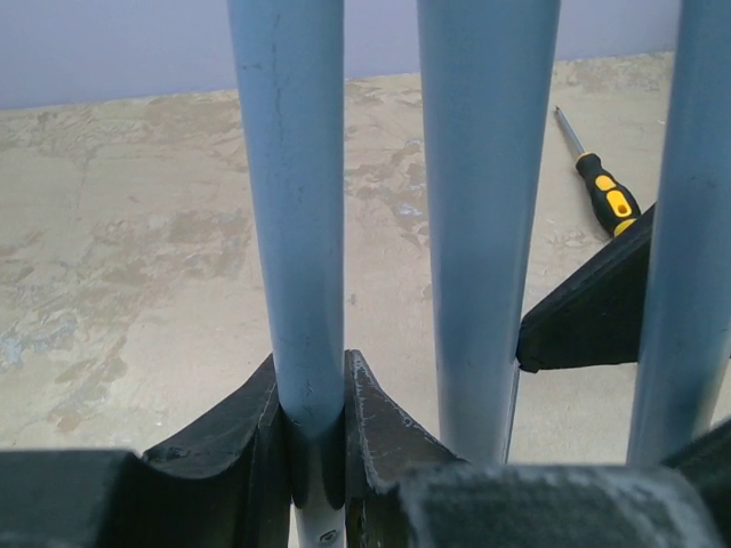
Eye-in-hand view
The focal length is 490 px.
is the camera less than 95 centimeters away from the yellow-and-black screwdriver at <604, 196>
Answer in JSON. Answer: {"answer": true}
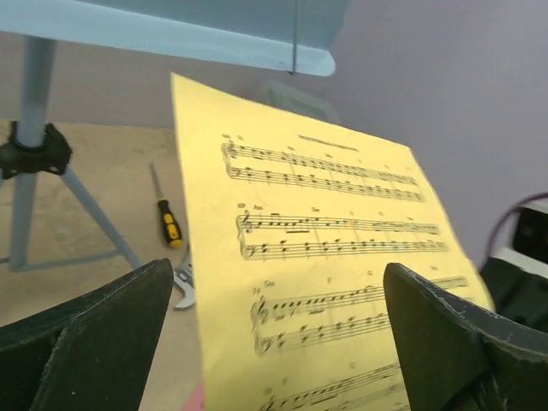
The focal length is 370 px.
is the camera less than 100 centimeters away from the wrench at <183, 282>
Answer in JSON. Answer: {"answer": true}
